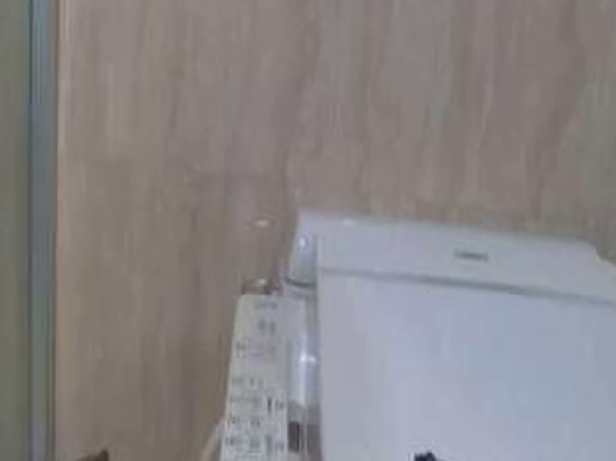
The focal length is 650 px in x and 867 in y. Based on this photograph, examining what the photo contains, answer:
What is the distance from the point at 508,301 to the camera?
0.749 metres

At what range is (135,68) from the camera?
98.0 cm

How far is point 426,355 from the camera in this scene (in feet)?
2.344

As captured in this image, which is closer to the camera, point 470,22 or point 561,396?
point 561,396

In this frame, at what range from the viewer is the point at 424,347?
0.721m

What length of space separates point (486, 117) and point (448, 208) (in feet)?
0.383

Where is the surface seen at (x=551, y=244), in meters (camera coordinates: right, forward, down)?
(0.310, 0.864, 0.015)

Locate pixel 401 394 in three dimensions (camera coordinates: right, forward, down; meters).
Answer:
(0.095, 0.678, 0.129)

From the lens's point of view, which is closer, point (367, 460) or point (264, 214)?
point (367, 460)

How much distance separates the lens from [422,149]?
1.021 metres

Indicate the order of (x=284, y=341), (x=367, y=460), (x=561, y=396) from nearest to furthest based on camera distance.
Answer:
(x=367, y=460) → (x=561, y=396) → (x=284, y=341)

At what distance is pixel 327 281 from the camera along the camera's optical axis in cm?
74.0

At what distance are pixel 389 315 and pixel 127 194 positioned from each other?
47.8 centimetres

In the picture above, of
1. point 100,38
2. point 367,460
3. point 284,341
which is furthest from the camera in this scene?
point 100,38

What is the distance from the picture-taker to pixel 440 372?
2.314ft

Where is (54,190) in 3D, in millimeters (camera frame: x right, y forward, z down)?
(-403, 988, -47)

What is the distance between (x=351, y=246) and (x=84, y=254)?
0.466m

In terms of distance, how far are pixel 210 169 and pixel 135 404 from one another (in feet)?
1.057

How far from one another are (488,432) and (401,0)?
522 mm

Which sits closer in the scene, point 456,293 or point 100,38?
point 456,293

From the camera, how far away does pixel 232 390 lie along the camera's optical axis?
0.731 meters

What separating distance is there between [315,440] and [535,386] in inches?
9.36

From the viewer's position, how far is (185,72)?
98.4 centimetres
